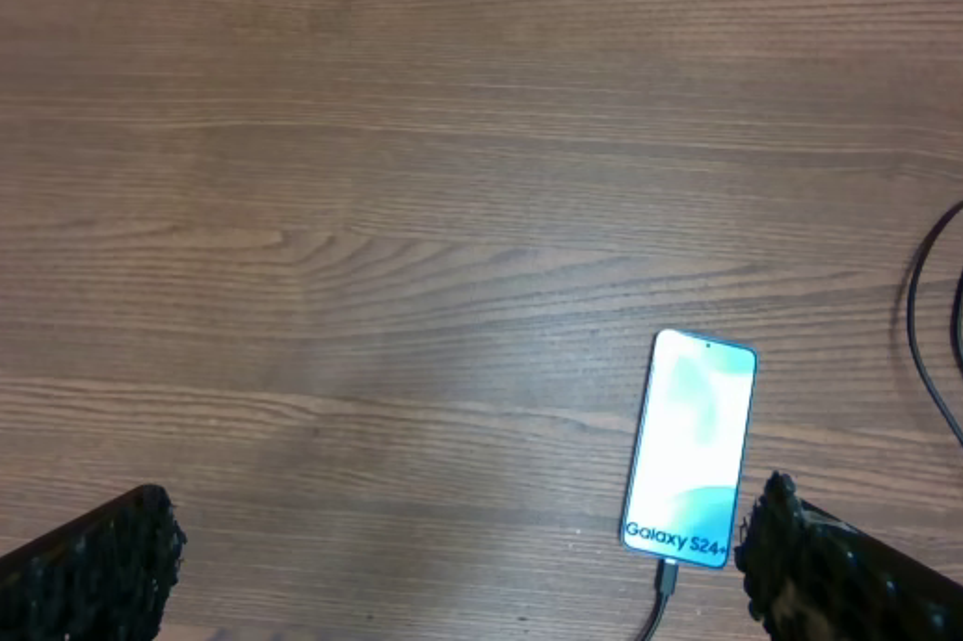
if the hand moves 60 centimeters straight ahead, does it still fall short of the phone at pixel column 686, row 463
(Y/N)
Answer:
N
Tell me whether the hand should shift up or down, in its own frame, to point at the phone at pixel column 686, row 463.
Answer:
down
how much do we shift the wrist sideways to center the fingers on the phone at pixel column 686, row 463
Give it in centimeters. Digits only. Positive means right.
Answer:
+15.3
